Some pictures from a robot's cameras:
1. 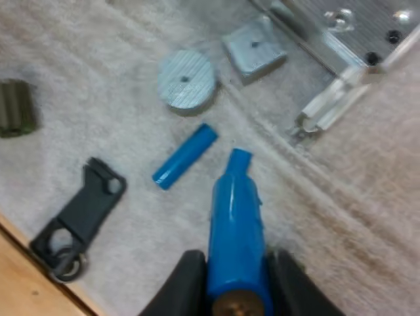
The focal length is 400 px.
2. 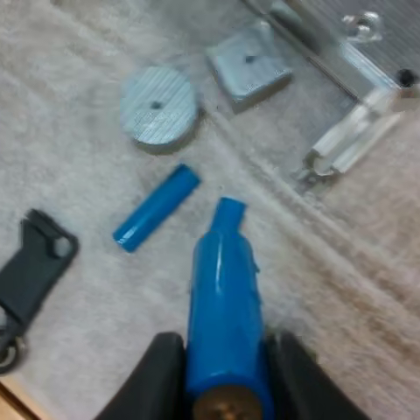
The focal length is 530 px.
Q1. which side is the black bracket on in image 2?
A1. left

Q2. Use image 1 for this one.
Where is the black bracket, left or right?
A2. left

